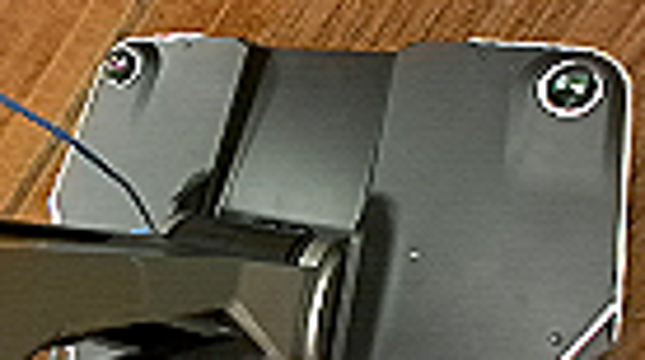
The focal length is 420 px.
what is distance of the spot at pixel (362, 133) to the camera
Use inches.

19.0 in or so.

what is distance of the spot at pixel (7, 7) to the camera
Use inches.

44.3 in or so.

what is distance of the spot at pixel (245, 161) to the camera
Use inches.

20.4 in or so.

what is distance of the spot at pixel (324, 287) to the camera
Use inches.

13.2 in or so.

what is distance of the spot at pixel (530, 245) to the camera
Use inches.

14.7 in or so.

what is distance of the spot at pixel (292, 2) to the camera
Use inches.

32.7 in or so.

